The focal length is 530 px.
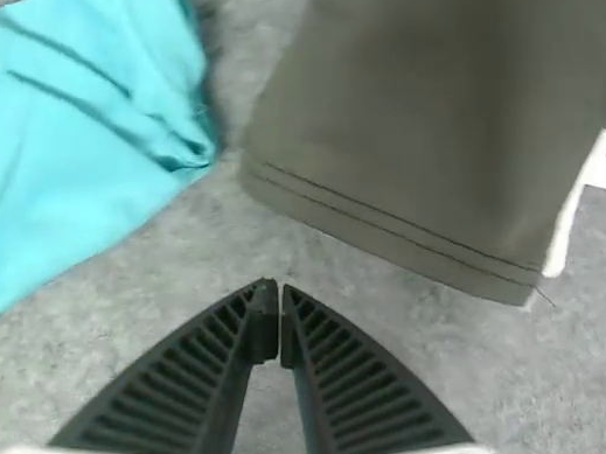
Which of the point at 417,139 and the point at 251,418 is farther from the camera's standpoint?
the point at 251,418

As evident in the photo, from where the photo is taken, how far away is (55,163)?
243 millimetres

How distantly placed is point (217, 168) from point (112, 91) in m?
0.060

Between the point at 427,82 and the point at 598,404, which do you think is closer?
the point at 427,82

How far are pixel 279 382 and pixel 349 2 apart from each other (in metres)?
0.190

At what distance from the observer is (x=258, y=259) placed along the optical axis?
27.3 cm

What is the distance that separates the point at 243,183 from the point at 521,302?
13.5cm

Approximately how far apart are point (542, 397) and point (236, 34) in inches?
9.83

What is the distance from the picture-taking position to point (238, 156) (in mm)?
265

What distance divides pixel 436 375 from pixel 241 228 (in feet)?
0.428

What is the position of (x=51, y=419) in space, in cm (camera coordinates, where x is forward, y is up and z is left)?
(28.4, -10.1, 13.2)

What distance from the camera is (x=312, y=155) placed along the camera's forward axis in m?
0.226

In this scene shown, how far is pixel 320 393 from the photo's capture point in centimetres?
9.5

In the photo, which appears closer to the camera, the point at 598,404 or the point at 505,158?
the point at 505,158

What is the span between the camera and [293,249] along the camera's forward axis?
27.3cm

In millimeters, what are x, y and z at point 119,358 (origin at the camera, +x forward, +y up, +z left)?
(280, -69, 95)

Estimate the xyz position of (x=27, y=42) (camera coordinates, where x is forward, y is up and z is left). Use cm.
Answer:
(23.6, 8.2, 12.3)

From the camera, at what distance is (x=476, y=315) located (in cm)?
28.0

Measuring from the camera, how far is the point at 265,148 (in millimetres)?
226

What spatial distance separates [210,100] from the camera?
26.1 cm

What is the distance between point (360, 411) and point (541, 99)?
181 mm
